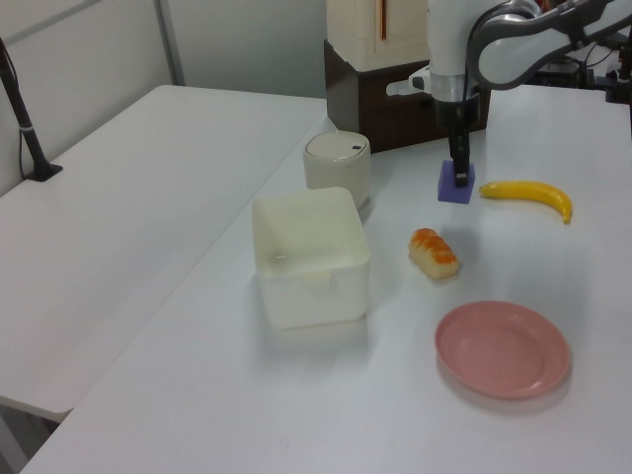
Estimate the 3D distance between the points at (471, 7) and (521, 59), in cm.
13.6
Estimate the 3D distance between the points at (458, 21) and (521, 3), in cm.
9.6
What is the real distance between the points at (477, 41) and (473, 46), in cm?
1.1
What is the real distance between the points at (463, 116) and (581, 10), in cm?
27.0
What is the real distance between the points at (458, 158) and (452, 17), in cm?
24.2
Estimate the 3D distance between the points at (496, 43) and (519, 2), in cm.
12.1
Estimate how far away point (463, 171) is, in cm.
108.1
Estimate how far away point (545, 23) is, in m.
0.825
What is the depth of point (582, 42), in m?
0.829
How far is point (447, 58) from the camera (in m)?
0.975
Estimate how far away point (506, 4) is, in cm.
91.7
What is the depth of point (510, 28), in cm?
84.5
